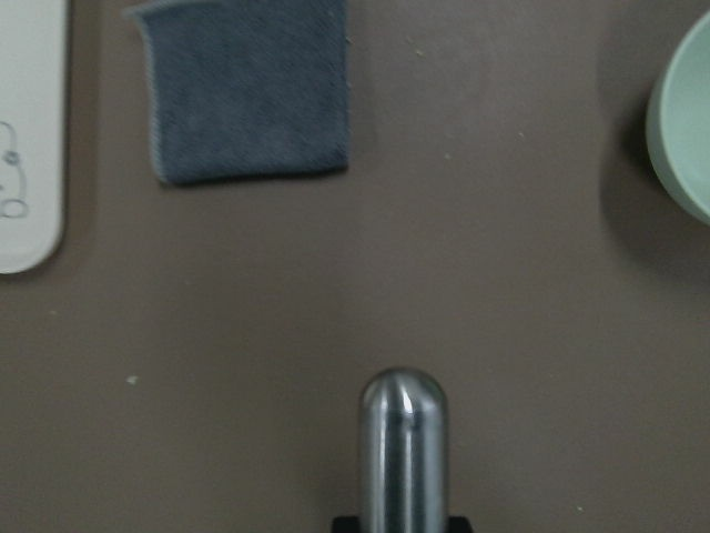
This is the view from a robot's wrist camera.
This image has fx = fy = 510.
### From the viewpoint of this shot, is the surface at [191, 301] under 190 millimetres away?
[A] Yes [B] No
[B]

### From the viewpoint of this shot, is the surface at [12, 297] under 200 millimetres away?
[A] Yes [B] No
[B]

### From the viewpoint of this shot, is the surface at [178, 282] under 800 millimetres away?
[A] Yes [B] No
[A]

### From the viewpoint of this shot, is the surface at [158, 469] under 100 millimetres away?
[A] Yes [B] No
[B]

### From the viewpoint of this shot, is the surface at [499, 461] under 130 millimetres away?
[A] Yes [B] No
[B]

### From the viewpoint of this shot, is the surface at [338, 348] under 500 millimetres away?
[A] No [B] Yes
[B]

